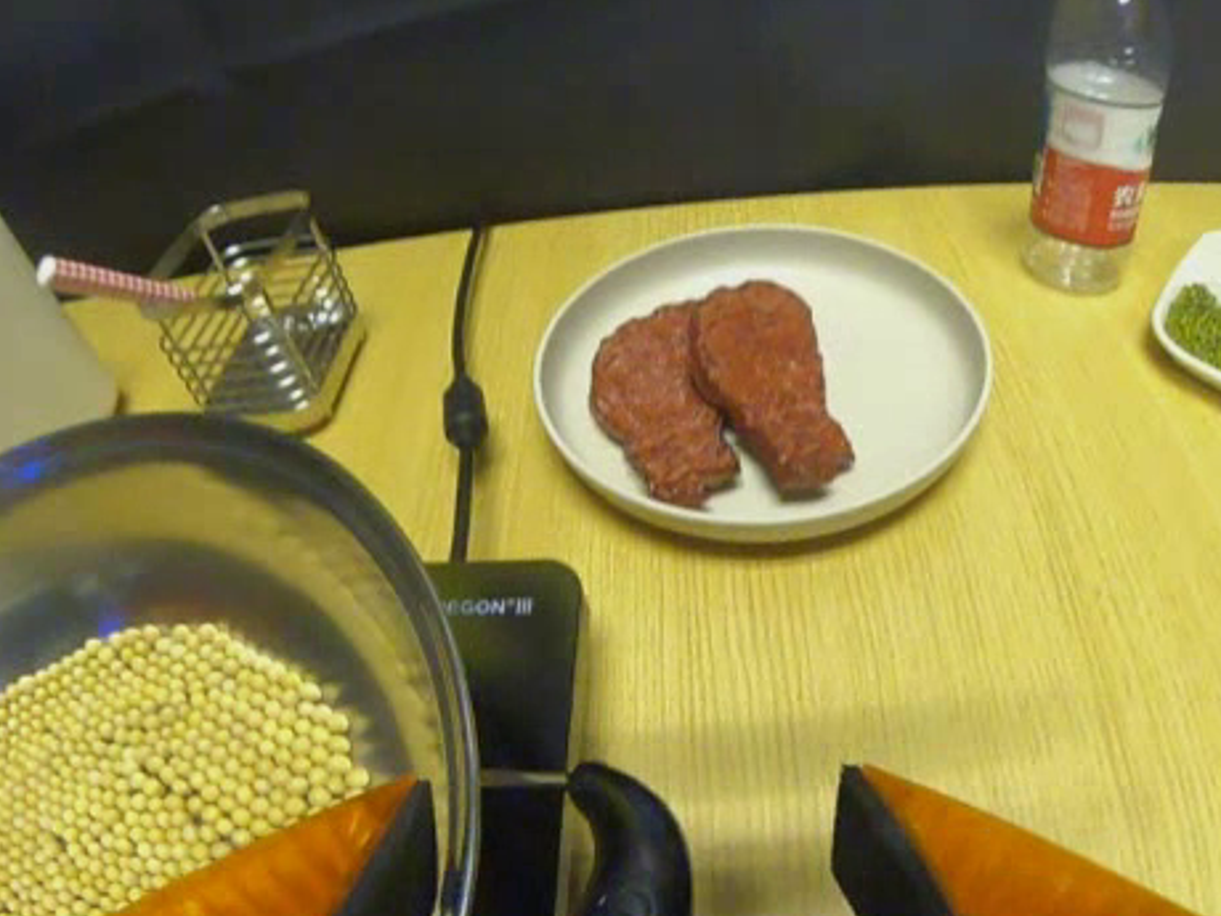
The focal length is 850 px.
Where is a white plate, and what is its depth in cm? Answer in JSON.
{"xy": [909, 375], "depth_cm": 37.9}
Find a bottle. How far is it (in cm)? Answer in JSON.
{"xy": [1108, 62], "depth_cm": 31.4}
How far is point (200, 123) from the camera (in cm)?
46.1
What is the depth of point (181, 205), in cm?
50.3
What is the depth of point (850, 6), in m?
0.423
